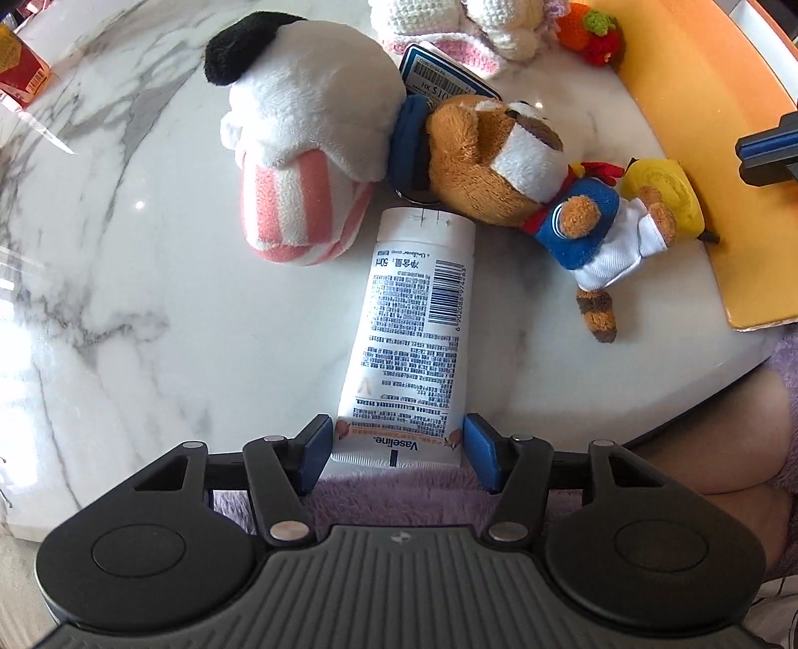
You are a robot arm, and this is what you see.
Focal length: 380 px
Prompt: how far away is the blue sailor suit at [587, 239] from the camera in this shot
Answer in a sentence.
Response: The blue sailor suit at [587, 239] lies at roughly 12.5 cm from the camera.

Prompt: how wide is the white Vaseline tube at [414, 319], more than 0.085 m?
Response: No.

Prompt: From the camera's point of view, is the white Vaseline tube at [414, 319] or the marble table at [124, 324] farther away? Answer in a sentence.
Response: Comparing the marble table at [124, 324] with the white Vaseline tube at [414, 319], the object at greater depth is the marble table.

